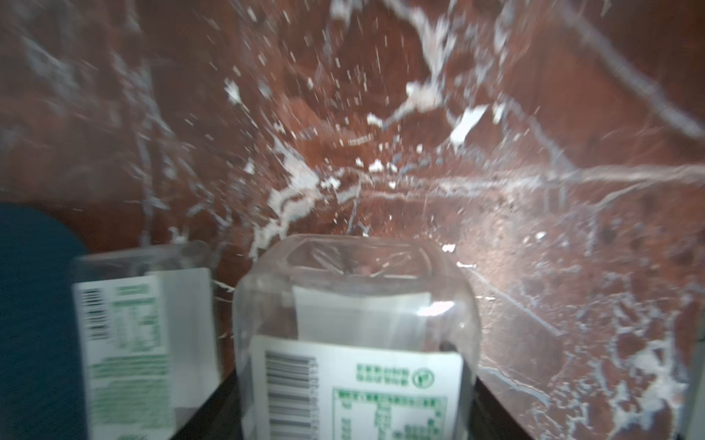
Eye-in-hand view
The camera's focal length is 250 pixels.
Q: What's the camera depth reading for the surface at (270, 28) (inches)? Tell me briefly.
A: Somewhere near 6.7 in.
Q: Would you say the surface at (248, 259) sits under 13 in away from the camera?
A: yes
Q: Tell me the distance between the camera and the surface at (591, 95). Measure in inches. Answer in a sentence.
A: Its depth is about 5.8 in.
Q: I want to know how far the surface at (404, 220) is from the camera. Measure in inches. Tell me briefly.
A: Somewhere near 6.3 in.
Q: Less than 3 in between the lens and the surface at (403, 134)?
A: no
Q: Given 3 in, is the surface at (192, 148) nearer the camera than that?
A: no
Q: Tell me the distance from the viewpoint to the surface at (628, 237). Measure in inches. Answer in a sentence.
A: The surface at (628, 237) sits about 5.8 in away.
